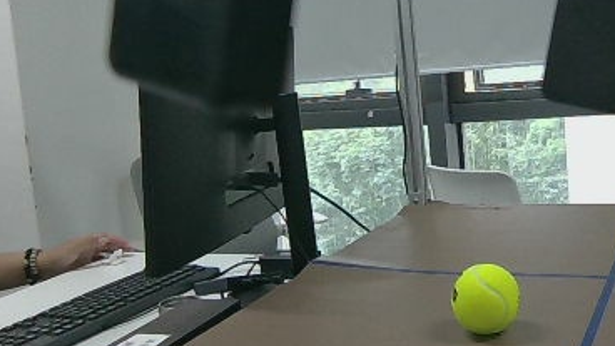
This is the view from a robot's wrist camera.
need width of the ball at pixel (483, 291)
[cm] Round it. 6 centimeters
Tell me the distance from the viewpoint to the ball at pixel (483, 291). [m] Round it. 0.74 meters
